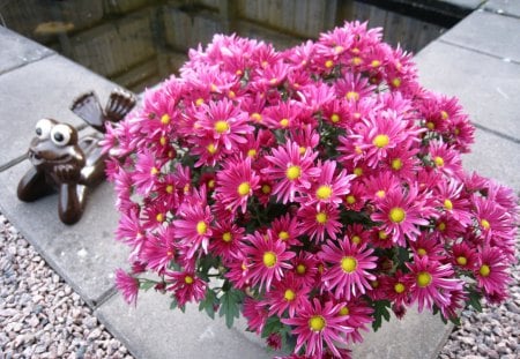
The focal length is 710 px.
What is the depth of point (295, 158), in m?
0.62
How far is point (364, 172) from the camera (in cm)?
63.5
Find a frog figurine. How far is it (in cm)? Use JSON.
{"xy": [72, 155], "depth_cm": 98.5}
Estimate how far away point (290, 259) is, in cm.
62.1
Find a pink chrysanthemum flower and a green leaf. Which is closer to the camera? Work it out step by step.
Pink chrysanthemum flower: pixel (290, 171), depth ≈ 61.6 cm
Green leaf: pixel (230, 306), depth ≈ 70.0 cm
Depths: 61.6 < 70.0
Answer: pink chrysanthemum flower
